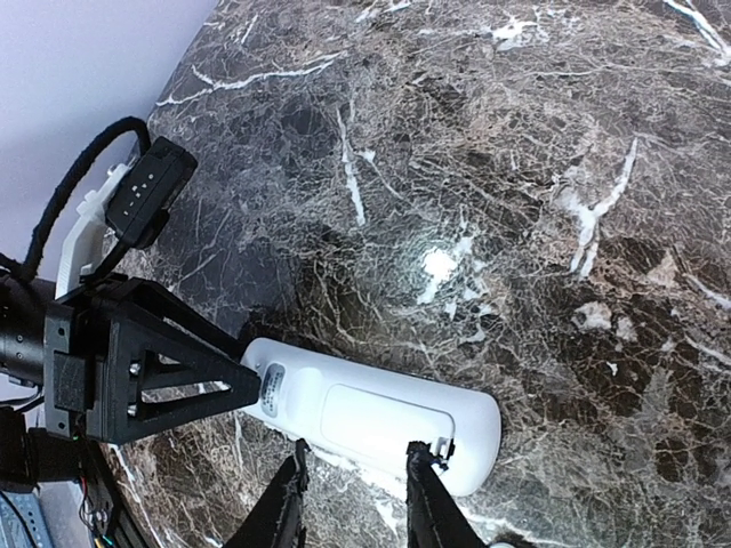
Estimate how far from the lens pixel (674, 460) is. Answer in millimeters. Roughly is fine. Depth: 106 millimetres.
How far into the scene is pixel (267, 238), counting from the camera? Answer in millimeters. Roughly is fine. About 243 millimetres.
Give the depth of pixel (192, 298) relative to the camera. Answer in millimeters. Roughly is fine. Depth: 273 millimetres.
